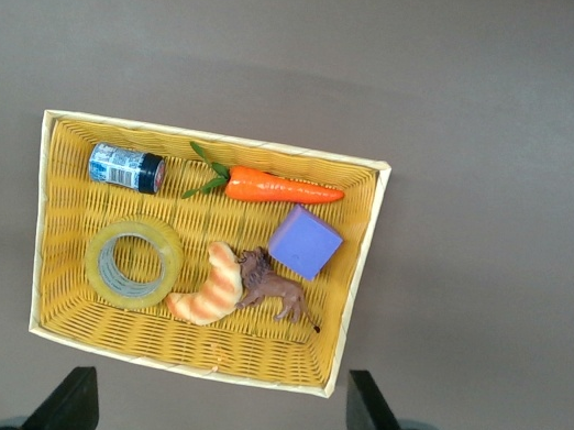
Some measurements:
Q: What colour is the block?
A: Purple
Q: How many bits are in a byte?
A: Eight bits
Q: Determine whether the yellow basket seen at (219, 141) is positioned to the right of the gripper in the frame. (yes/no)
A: No.
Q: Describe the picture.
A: A yellow wicker basket on a grey surface holds a toy carrot, a toy lion, a croissant, a roll of tape, a purple block and a small bottle, with two dark gripper fingers at the bottom edge.
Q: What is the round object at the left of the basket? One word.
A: Tape
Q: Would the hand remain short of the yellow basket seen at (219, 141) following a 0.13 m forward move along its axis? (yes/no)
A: Yes.
